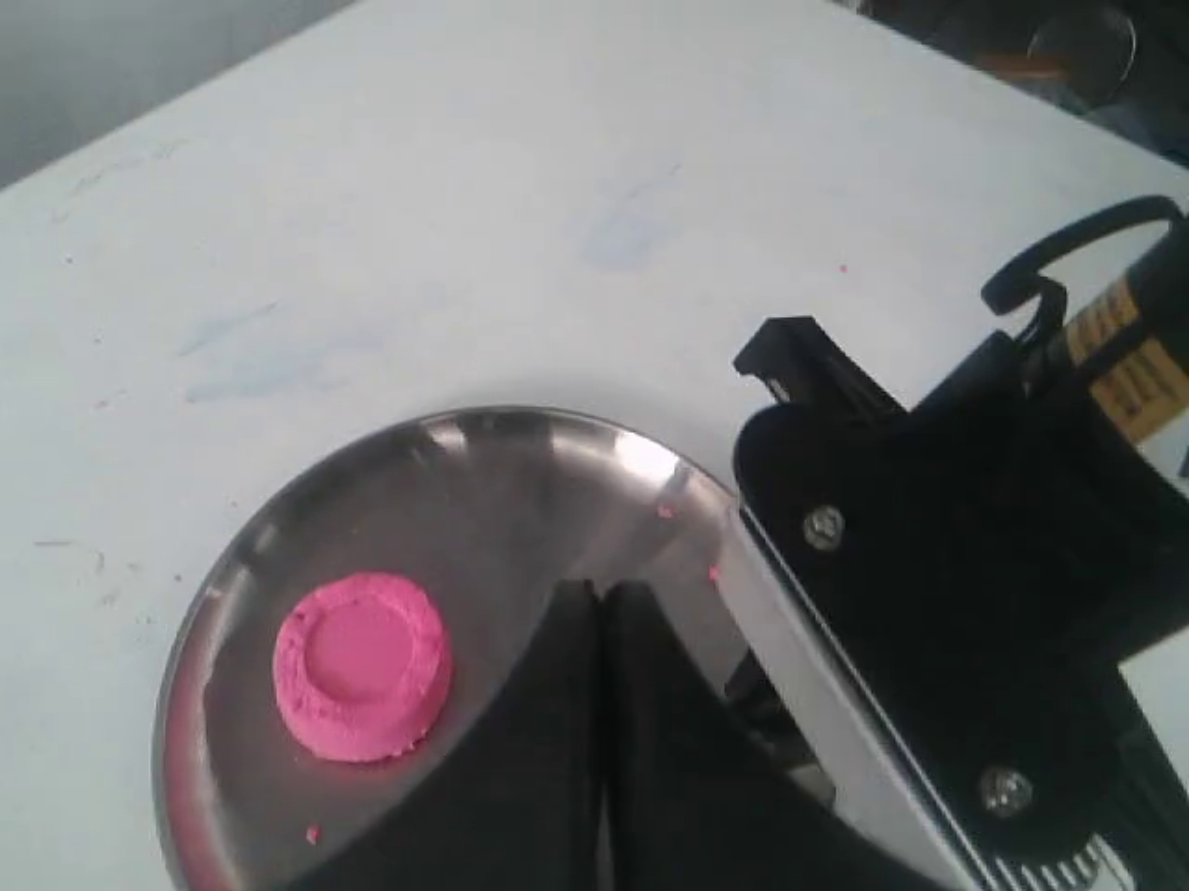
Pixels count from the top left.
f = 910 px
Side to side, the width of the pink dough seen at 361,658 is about 2.6 in.
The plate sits 16.8 in from the camera.
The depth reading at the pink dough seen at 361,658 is 13.8 in.
